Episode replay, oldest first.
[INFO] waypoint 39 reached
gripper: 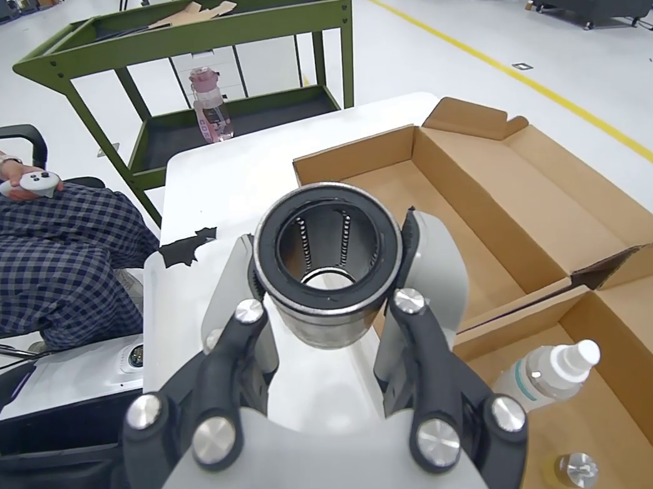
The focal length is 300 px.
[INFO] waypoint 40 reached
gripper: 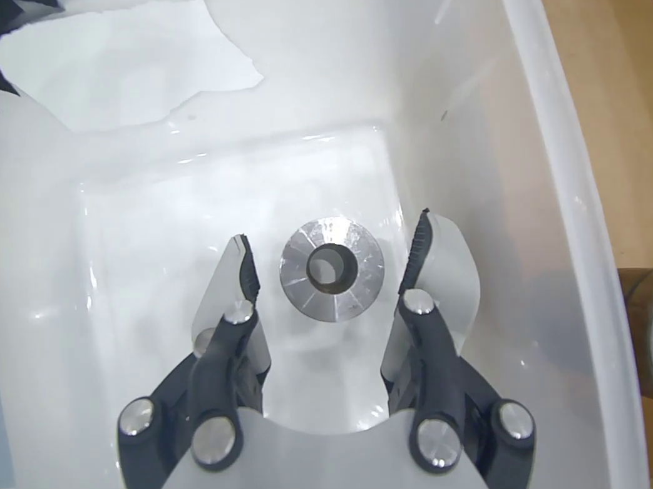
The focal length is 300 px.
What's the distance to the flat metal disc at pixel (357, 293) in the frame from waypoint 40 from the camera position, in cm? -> Close to 10.7 cm.
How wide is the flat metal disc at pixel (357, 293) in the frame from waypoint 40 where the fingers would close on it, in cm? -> 3.9 cm
